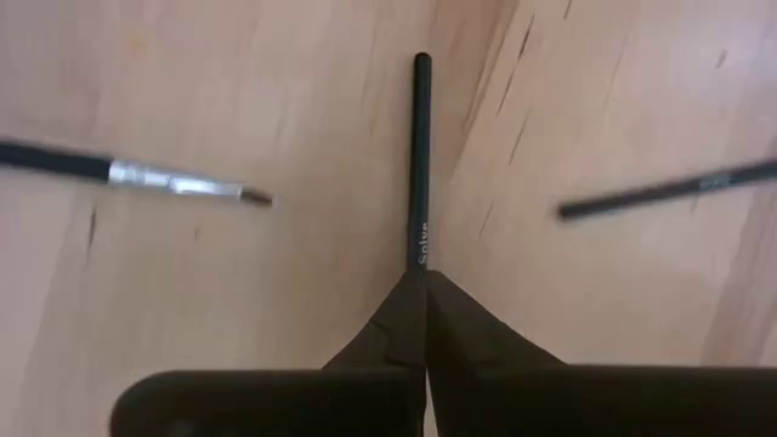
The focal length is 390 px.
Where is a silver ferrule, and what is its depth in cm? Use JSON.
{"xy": [130, 174], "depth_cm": 9.6}
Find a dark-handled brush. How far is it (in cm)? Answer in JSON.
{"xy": [26, 155], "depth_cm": 9.1}
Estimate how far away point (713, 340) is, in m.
0.136
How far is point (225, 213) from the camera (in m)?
0.101
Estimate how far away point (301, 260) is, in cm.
10.6
